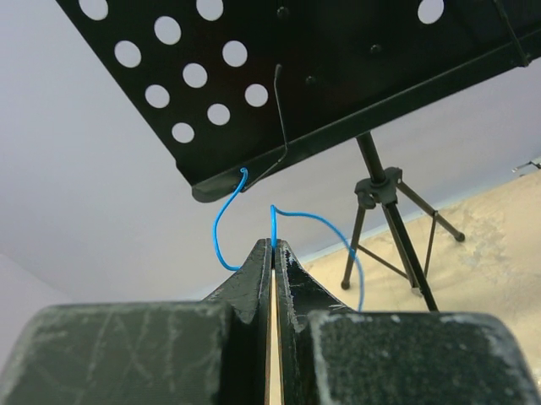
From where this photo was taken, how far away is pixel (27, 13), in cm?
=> 49.2 cm
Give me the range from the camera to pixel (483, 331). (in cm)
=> 3.2 cm
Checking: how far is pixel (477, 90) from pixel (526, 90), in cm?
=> 9.9 cm
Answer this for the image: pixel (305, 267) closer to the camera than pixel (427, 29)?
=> no
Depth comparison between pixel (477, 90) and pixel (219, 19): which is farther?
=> pixel (477, 90)
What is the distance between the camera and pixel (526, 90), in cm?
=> 62.8 cm
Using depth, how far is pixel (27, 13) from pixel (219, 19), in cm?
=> 40.6 cm
